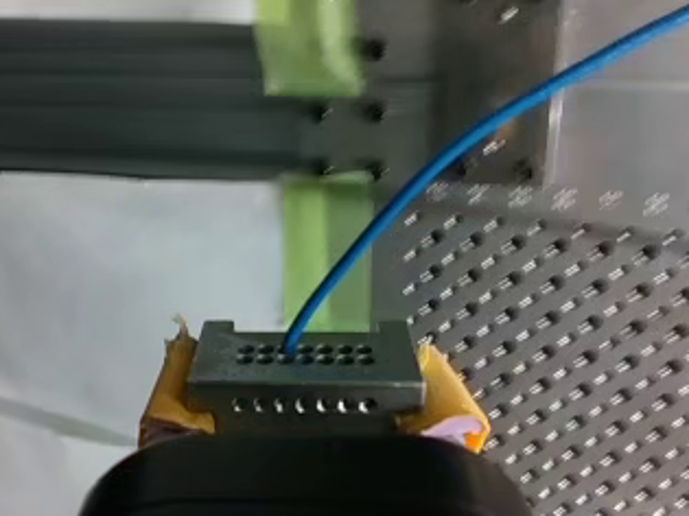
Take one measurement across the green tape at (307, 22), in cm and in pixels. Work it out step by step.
Physical span ≈ 4.8 cm
Edges: (259, 43), (355, 43)
Span in pixels = 355 - 259 = 96 px
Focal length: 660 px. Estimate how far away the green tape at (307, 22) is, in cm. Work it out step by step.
Depth = focal length · physical span / span in pixels = 660 · 4.8 / 96 = 33.0 cm
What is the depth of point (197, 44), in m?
0.35
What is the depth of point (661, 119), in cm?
29.4
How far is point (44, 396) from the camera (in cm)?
47.9
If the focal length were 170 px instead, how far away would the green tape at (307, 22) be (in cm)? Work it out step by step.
Depth = focal length · physical span / span in pixels = 170 · 4.8 / 96 = 8.5 cm
